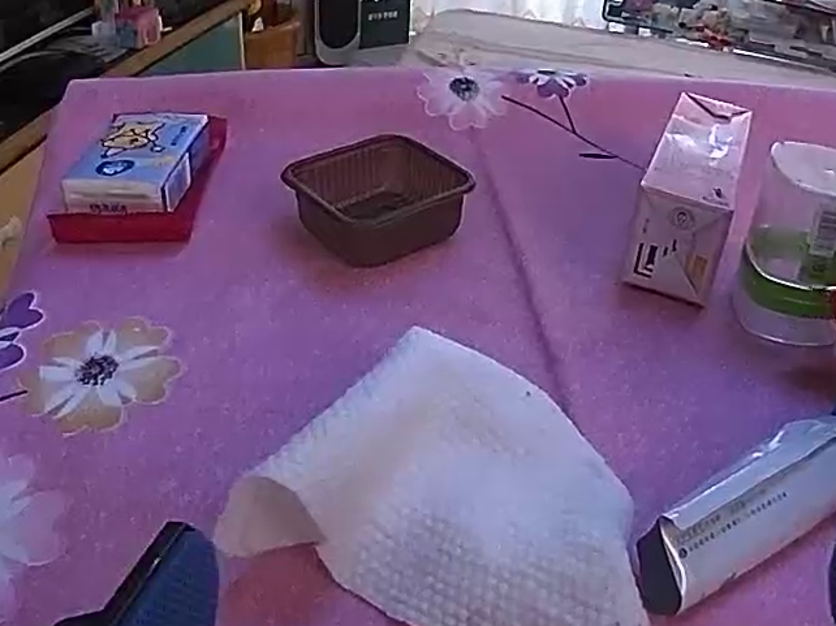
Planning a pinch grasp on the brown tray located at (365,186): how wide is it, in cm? 7.8 centimetres
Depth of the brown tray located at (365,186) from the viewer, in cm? 38.1 centimetres
